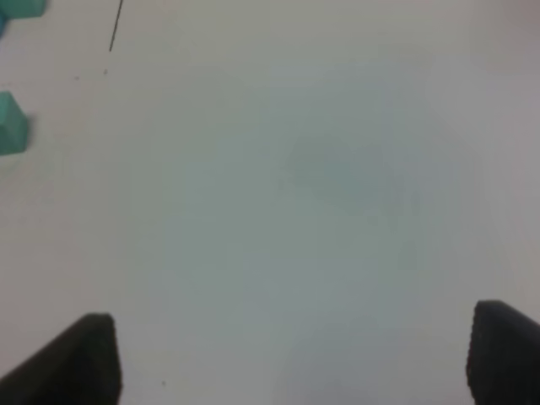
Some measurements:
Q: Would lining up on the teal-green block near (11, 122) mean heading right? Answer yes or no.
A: no
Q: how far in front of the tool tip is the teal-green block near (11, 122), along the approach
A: ~36 cm
